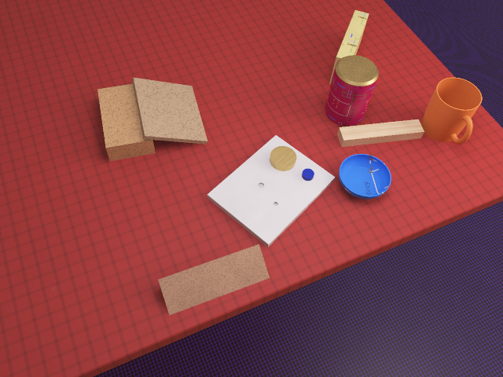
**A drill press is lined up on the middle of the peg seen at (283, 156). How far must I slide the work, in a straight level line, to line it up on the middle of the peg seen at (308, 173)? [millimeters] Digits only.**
51

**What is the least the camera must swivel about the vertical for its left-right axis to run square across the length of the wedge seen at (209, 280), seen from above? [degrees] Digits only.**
63

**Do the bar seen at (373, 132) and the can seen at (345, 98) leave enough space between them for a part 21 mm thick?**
No.

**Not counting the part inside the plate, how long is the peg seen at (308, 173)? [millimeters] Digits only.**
8

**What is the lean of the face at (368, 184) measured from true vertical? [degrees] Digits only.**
90

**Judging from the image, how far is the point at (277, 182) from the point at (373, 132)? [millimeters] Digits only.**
204

